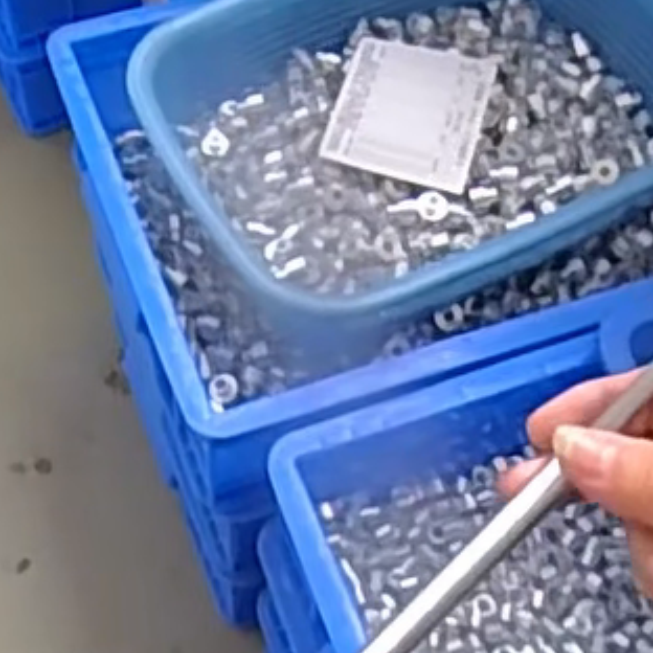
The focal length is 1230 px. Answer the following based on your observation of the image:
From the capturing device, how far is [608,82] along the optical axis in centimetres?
81.7

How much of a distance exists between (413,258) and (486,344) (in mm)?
80

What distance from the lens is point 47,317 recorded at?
1015mm

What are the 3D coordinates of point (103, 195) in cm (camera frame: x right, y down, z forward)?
(-13.0, -7.6, 70.6)

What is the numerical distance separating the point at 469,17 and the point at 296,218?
22.3cm

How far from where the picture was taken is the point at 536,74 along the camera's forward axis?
81.1 centimetres

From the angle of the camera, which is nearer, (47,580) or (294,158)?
(294,158)

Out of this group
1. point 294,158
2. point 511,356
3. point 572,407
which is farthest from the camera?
point 294,158

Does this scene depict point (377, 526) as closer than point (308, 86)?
Yes

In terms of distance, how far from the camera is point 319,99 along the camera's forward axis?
0.78 meters

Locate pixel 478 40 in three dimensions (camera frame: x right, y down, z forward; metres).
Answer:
(0.104, -0.195, 0.834)

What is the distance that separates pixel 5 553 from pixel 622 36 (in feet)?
1.87

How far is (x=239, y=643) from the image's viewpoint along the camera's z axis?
0.88 metres

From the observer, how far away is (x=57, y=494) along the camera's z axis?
0.94m

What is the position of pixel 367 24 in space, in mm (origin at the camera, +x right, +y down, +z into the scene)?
(28, -204, 821)

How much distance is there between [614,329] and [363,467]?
15.6cm

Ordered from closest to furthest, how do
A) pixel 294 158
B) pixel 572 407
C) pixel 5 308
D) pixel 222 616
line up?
pixel 572 407 → pixel 294 158 → pixel 222 616 → pixel 5 308

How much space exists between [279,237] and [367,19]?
19.9 cm

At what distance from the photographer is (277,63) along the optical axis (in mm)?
800

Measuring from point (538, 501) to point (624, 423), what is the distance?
38 mm

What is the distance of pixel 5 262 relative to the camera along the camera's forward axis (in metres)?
1.05

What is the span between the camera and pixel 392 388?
65.6 centimetres
